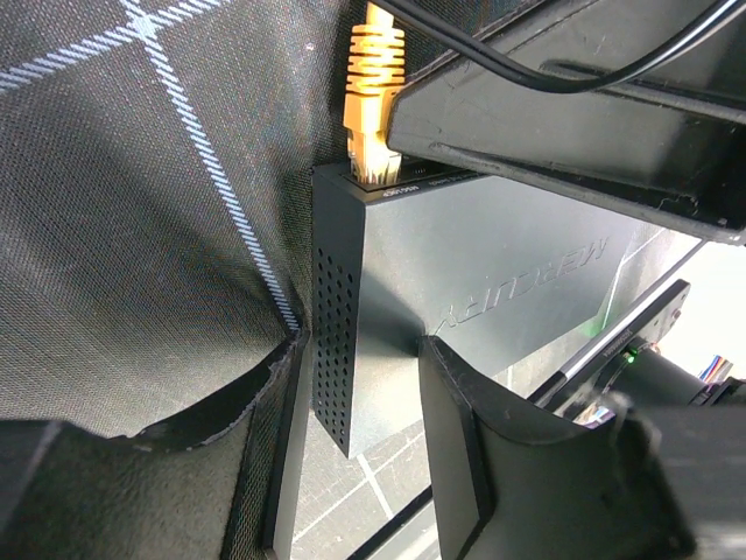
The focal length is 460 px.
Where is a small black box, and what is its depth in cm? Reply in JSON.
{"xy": [490, 268], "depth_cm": 14.8}
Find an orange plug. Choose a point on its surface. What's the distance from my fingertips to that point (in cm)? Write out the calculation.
Where the fingertips would meet: at (363, 338), depth: about 14.9 cm
Orange plug: at (373, 111), depth: about 10.5 cm
Ahead = object depth - fingertip depth = 10.5 - 14.9 = -4.4 cm
Right of the fingertips: about 0.3 cm
Down from the fingertips: about -5.8 cm
Distance = sqrt(ahead^2 + right^2 + down^2) = sqrt((-4.4)^2 + 0.3^2 + (-5.8)^2) = 7.3 cm
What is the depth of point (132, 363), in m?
0.118
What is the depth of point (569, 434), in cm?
6.3
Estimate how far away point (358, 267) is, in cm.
11.5
